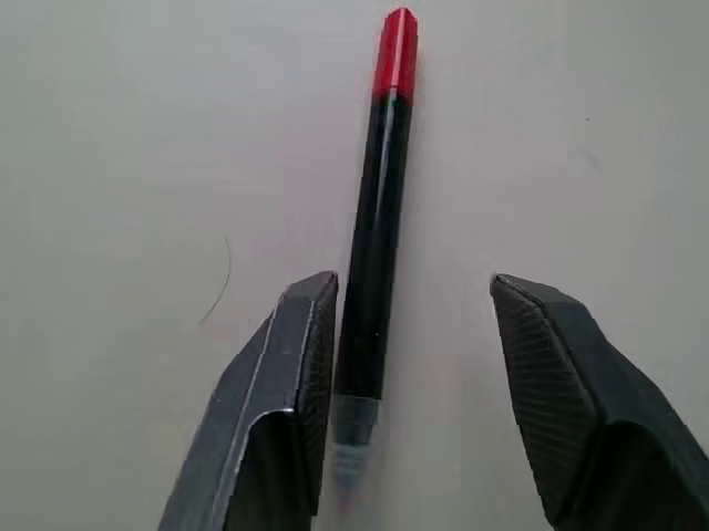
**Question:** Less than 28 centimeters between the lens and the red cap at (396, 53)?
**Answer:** Yep

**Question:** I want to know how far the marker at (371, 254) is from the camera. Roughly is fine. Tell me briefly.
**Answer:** The range from the camera to the marker at (371, 254) is 11 centimeters.

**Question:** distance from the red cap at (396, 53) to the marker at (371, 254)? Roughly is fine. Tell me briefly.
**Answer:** The distance of the red cap at (396, 53) from the marker at (371, 254) is about 6 centimeters.

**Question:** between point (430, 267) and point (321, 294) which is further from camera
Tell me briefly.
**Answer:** Of the two, point (430, 267) and point (321, 294), the farther is point (430, 267).

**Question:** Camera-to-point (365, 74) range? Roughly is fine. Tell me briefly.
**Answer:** Relative to the camera, point (365, 74) sits at a depth of 13 centimeters.

